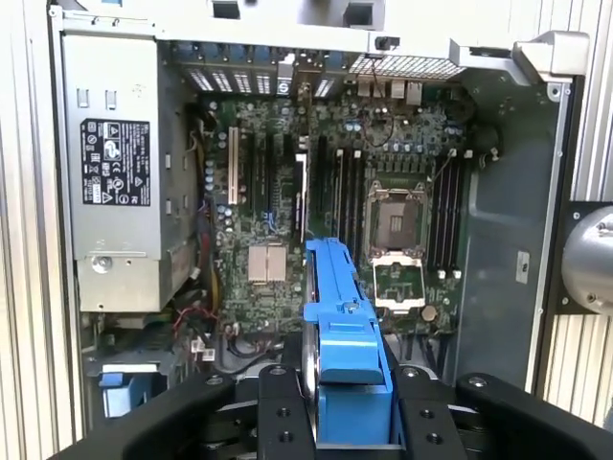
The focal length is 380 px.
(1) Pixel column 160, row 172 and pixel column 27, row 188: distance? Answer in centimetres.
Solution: 26 centimetres
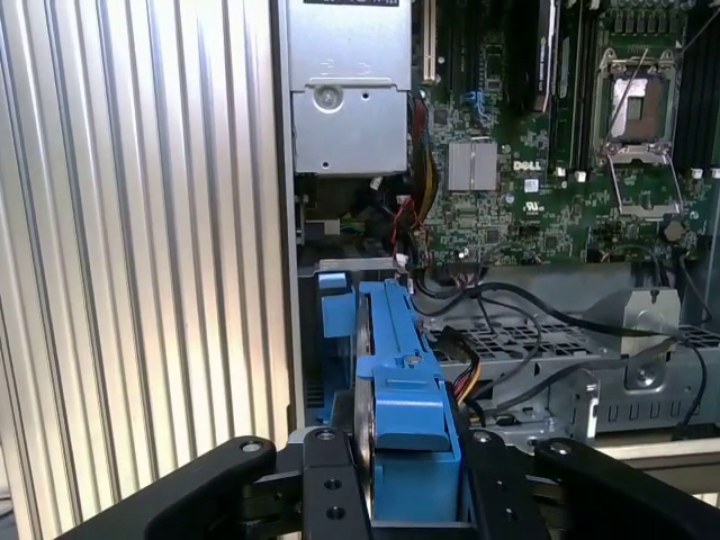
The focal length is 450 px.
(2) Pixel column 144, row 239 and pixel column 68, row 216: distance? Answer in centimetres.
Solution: 7 centimetres
